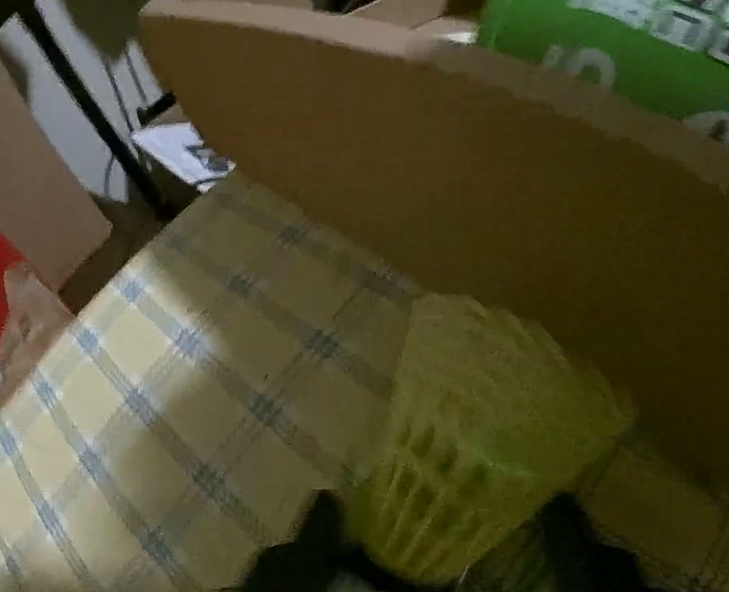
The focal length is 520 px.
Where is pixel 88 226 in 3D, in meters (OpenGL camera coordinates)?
(-0.293, 0.082, -0.485)

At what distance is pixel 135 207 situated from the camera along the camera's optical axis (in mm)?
534

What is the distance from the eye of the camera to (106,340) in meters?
0.19

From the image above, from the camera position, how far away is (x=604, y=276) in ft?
0.31

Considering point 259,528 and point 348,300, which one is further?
point 348,300

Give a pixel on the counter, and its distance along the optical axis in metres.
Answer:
[129,403], 0.168 metres

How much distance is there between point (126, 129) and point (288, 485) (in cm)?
85.5

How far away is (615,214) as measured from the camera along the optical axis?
82 mm

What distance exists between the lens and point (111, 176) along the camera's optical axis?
790 mm

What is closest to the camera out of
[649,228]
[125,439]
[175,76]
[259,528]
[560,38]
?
[649,228]

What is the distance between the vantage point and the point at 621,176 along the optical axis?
0.08m

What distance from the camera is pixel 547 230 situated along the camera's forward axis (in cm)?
10.0

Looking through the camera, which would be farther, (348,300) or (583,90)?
(348,300)

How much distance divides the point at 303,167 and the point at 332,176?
0.70 inches

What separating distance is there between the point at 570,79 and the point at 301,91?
0.08 m

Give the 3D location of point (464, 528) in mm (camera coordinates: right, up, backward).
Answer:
(18, -44, -88)

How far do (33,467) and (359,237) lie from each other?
6.04 inches

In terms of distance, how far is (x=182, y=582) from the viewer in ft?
0.41
